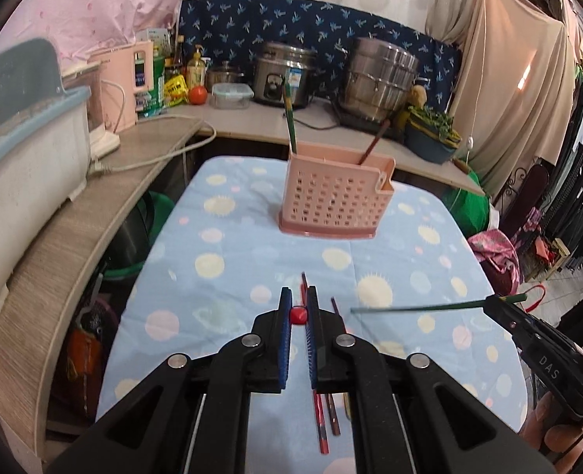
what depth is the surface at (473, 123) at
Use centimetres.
Around 85.0 cm.

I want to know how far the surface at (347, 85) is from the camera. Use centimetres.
Around 75.8 cm.

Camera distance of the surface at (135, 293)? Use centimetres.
Around 28.6 cm.

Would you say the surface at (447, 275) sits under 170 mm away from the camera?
No.

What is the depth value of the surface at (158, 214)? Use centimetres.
Around 65.3 cm.

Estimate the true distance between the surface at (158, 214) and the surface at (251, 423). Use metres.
Around 0.638 m.

